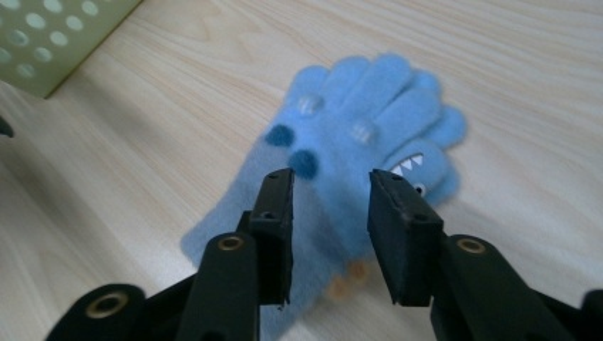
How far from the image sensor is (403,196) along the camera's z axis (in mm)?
80

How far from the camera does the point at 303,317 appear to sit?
0.14 metres

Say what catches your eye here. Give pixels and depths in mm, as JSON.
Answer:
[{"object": "glove", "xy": [356, 171], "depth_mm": 133}]

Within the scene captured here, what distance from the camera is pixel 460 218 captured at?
13.4 centimetres

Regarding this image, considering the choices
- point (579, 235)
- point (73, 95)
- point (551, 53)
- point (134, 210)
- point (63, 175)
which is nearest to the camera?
point (579, 235)

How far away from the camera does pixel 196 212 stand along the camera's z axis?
166 millimetres

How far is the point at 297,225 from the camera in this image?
0.12 m

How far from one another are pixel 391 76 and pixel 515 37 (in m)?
0.07

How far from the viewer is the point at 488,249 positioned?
6.6cm

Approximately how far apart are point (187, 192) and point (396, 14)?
0.16m

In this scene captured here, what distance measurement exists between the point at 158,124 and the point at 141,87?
1.44 inches

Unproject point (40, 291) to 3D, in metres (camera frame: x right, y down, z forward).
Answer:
(-0.146, 0.068, 0.172)

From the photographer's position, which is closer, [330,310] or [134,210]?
[330,310]

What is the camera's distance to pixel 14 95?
0.24 m

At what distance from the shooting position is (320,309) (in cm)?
13.6

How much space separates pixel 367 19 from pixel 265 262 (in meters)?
0.16

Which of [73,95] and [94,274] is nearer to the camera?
[94,274]

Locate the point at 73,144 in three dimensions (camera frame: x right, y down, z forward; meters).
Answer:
(-0.153, -0.018, 0.206)
